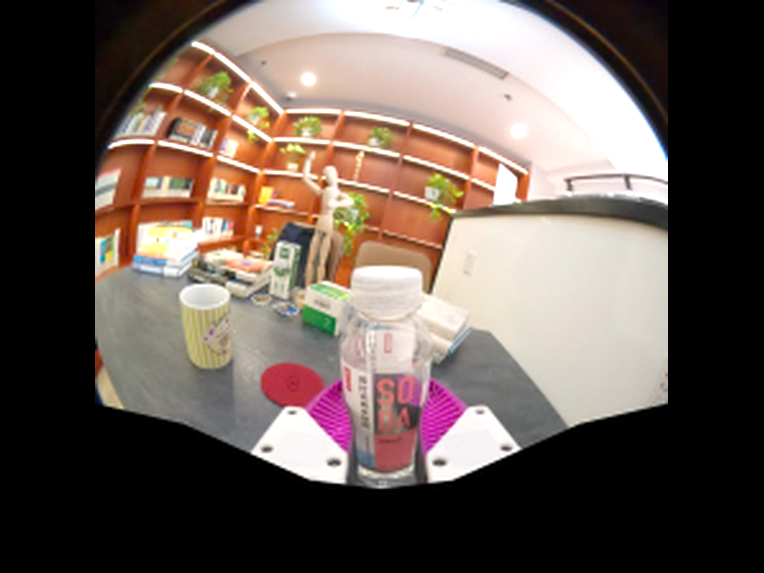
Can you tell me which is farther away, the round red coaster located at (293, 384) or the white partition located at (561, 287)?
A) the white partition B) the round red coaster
A
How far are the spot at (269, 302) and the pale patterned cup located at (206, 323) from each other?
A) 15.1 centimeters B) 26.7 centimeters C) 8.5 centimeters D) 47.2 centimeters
B
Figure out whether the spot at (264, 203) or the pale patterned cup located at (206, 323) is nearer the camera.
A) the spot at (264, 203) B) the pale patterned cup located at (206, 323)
B
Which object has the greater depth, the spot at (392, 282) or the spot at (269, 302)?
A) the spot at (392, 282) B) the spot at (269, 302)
B
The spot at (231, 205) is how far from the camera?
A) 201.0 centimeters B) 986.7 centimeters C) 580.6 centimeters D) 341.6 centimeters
A
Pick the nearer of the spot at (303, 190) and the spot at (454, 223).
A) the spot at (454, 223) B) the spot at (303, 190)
A
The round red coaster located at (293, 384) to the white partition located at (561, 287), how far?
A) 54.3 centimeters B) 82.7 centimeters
A
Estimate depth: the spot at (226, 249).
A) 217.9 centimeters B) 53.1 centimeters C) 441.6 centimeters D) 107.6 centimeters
A
